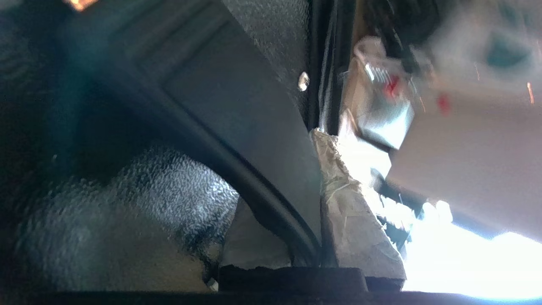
<question>need distance the spot at (465,195) to the spot at (452,157)
I need it in centimetres. Digits only.</question>
<answer>10.4</answer>
<question>Quick one: depth of the spot at (470,155)? I need it in centimetres. Digits only.</question>
<answer>68.0</answer>
<question>Quick one: depth of the spot at (456,165)? I need it in centimetres. Digits only.</question>
<answer>69.4</answer>
<question>What's the z-distance of the spot at (465,195) from the camera? I need it in centimetres. Digits only.</question>
<answer>68.3</answer>
